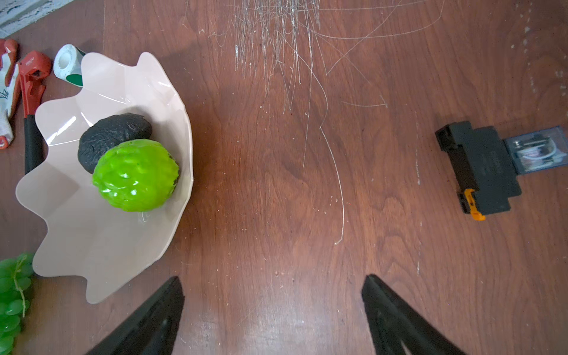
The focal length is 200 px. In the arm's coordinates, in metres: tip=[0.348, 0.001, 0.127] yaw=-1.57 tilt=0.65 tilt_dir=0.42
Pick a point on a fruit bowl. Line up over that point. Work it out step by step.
Fruit bowl: pixel (101, 245)
Where the gripper would land: (305, 237)
Error right in the image ≈ -0.234 m
Error up in the image ≈ -0.012 m
Image right, in the arm's axes = (cos(yaw), sin(yaw)) = (cos(-1.57), sin(-1.57)) = (0.001, -1.000)
Image up, in the arm's axes = (-sin(yaw), cos(yaw)) = (1.000, 0.001)
Move = error right × image right + error up × image up = -0.234 × (0.001, -1.000) + (-0.012) × (1.000, 0.001) = (-0.012, 0.234) m
Target = tip + move = (0.348, 0.001) + (-0.012, 0.234) = (0.336, 0.235) m
Distance to move = √((-0.012)² + 0.234²) = 0.234 m
Lined up before the move (within 0.02 m)? 0.234 ≥ 0.02, so no
